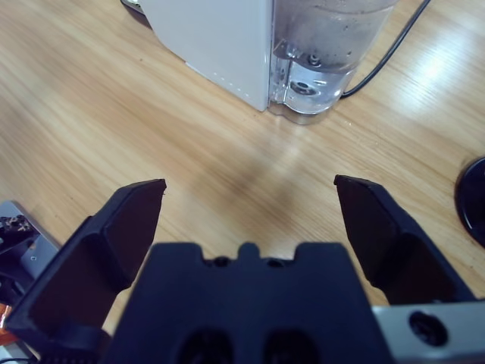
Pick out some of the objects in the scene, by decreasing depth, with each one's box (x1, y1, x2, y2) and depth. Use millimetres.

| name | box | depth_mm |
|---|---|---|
| black round object | [455, 157, 485, 247] | 236 |
| white coffee machine | [139, 0, 397, 115] | 173 |
| black round object | [409, 312, 448, 347] | 47 |

